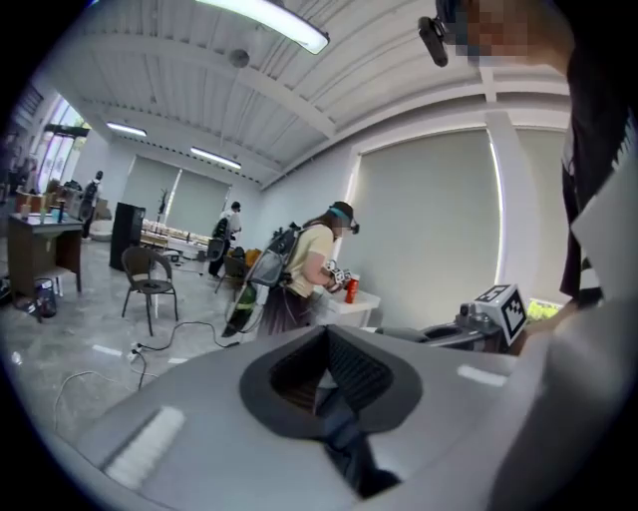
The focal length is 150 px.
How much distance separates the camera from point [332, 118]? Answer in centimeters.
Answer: 159.0 centimeters
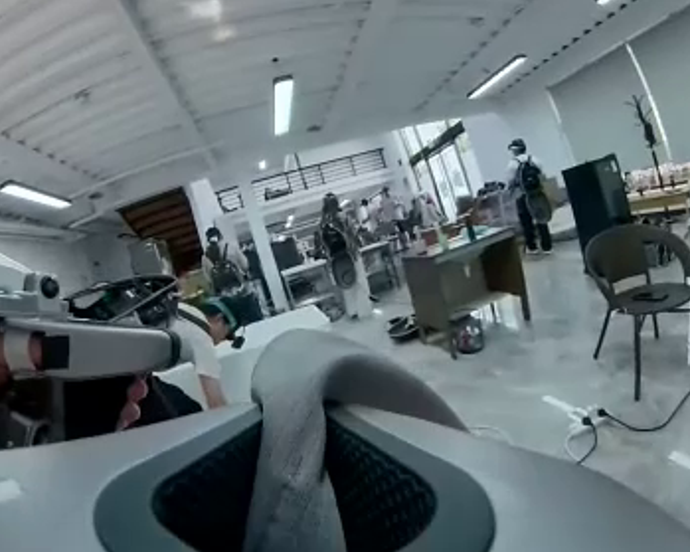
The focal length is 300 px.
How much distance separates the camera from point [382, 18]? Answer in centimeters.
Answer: 194.6 centimeters
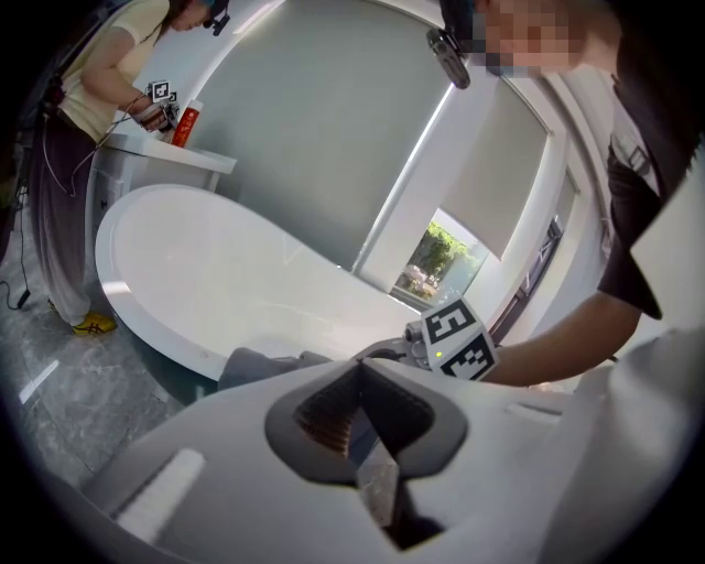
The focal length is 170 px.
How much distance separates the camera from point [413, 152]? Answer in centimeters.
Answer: 77.1 centimeters
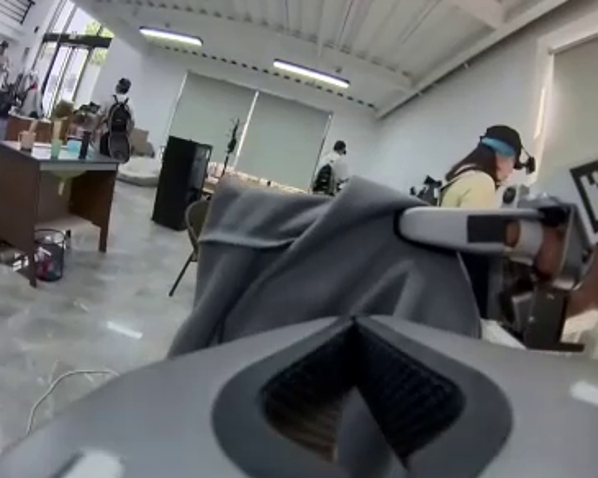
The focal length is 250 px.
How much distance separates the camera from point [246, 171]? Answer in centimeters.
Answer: 422.7 centimeters
